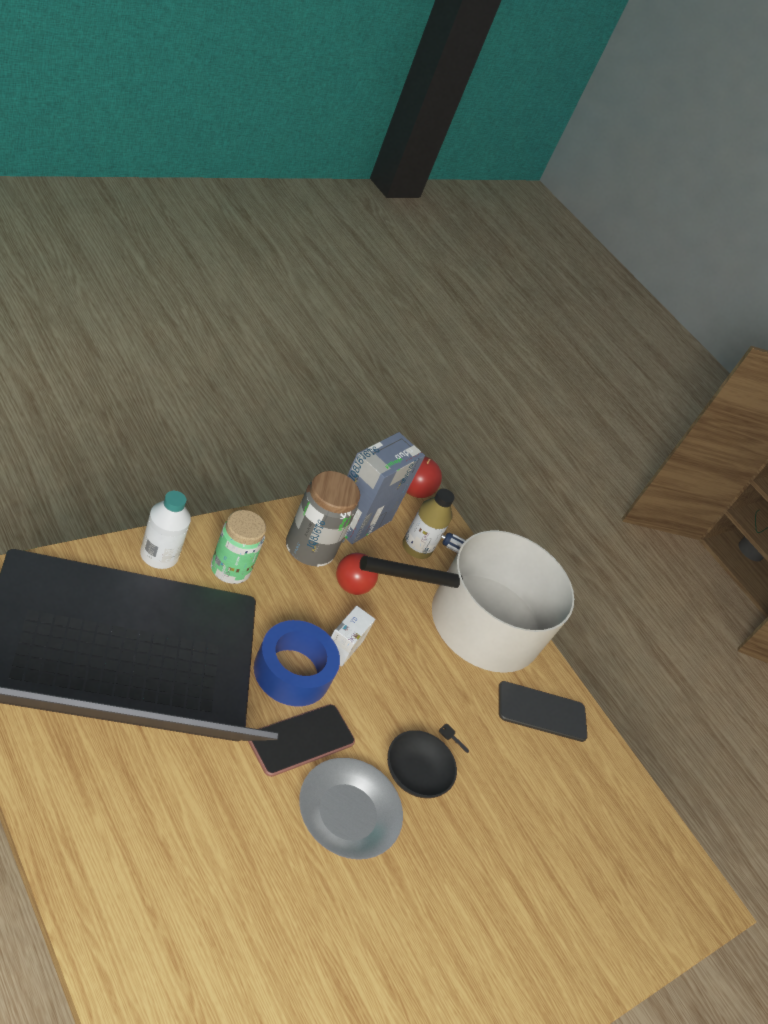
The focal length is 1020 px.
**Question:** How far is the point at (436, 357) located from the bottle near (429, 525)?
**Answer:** 1.95 m or so.

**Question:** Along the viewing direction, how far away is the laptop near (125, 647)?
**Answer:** 1.39 m from the camera.

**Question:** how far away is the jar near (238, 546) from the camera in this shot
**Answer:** Somewhere near 1.48 m.

